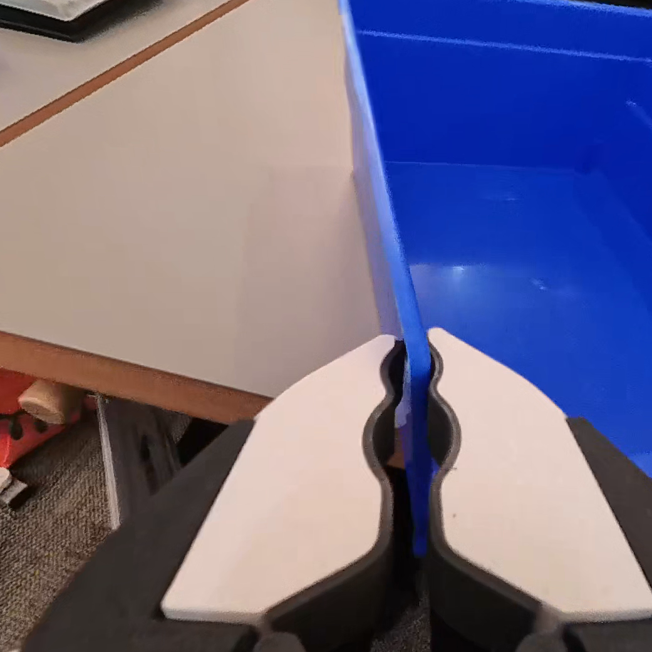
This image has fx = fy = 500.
1. How far does the empty blue bin at (564,294) lie from the point of view of this shot?
I'd estimate 0.263 metres.
2. Work out whether pixel (633,424) or pixel (215,550) is the more distant one.
Probably pixel (633,424).
3. Can you tell how far pixel (530,466) is from the camera?
I'd say 0.078 metres.
